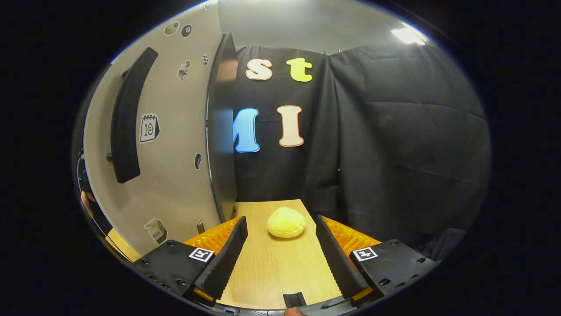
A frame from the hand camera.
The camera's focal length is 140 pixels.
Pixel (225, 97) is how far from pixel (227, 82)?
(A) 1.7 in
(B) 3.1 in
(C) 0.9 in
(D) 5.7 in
B
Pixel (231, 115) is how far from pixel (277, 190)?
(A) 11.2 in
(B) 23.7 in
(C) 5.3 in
B
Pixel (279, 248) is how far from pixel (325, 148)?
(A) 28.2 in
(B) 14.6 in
A
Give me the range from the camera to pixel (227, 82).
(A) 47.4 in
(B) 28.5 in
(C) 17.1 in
C
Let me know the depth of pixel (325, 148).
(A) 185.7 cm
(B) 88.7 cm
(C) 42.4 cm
B
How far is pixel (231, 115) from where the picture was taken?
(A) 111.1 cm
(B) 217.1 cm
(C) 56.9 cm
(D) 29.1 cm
C
